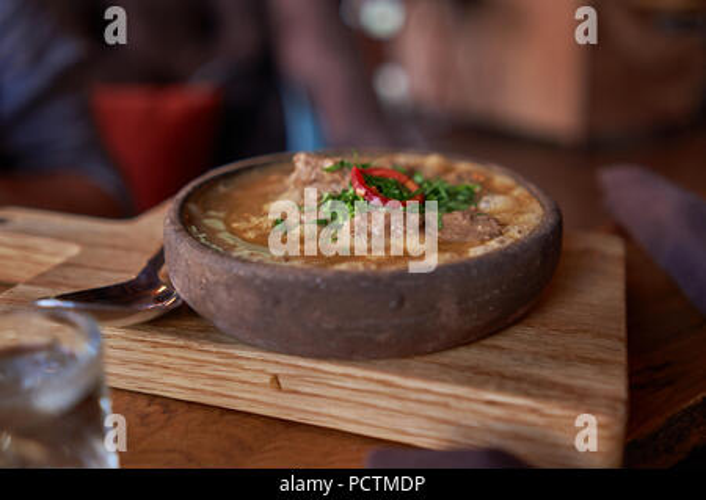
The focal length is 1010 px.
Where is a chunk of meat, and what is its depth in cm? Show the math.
Pixel: (468, 226)
Opposite edges: (443, 226), (501, 228)
Size in pixels = √((501 − 443)² + (228 − 226)²) = 58 px
Actual size ≈ 2.6 cm
Distance from the camera = focal length × actual size ÷ size in pixels = 1010 × 2.6 ÷ 58 = 45.3 cm
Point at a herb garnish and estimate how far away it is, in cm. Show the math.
Pixel: (400, 192)
Opposite edges: (275, 221), (479, 192)
Size in pixels = √((479 − 275)² + (221 − 192)²) = 206 px
Actual size ≈ 9.9 cm
Distance from the camera = focal length × actual size ÷ size in pixels = 1010 × 9.9 ÷ 206 = 48.5 cm
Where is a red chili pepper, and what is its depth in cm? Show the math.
Pixel: (374, 192)
Opposite edges: (350, 177), (422, 193)
Size in pixels = √((422 − 350)² + (193 − 177)²) = 74 px
Actual size ≈ 3.4 cm
Distance from the camera = focal length × actual size ÷ size in pixels = 1010 × 3.4 ÷ 74 = 46.4 cm
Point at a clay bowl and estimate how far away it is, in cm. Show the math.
Pixel: (360, 295)
Opposite edges: (174, 286), (538, 292)
Size in pixels = √((538 − 174)² + (292 − 286)²) = 364 px
Actual size ≈ 14.6 cm
Distance from the camera = focal length × actual size ÷ size in pixels = 1010 × 14.6 ÷ 364 = 40.5 cm
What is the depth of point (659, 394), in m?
0.443
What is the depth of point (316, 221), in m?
0.454
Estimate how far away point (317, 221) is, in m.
0.454
